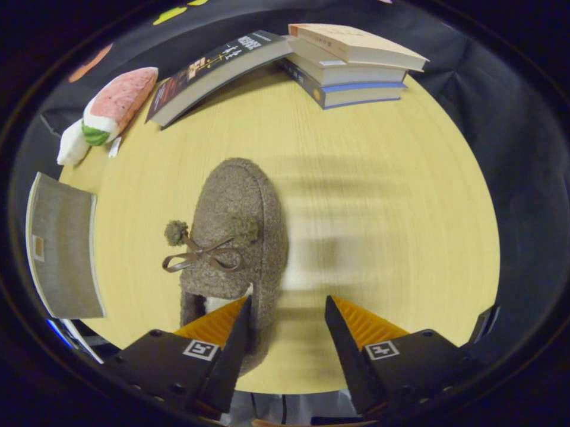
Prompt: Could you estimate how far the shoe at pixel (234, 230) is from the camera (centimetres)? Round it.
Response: roughly 14 centimetres

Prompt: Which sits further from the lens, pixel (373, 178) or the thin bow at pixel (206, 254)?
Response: pixel (373, 178)

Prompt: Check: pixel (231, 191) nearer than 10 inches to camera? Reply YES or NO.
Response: YES

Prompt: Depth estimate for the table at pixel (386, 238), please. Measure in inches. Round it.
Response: roughly 7 inches

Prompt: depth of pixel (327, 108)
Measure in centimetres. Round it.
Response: roughly 23 centimetres

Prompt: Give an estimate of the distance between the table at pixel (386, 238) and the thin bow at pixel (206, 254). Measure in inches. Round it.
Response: roughly 7 inches

